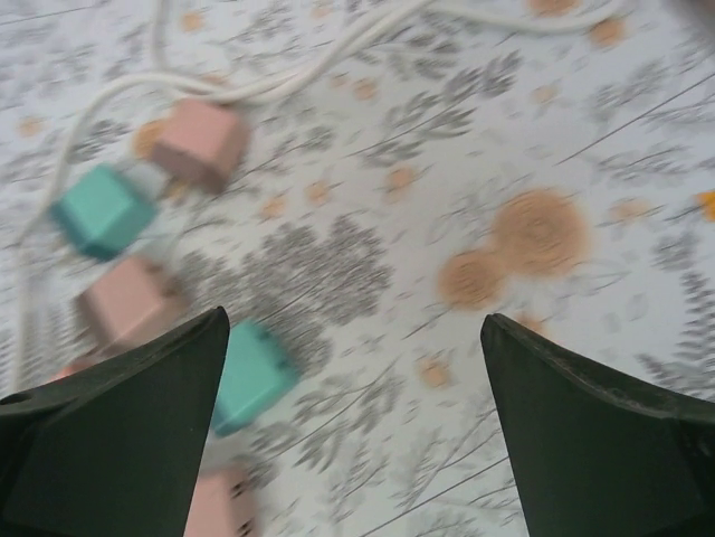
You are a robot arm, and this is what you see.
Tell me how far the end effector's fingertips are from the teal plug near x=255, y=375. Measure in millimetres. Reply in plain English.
That's about 84 millimeters.
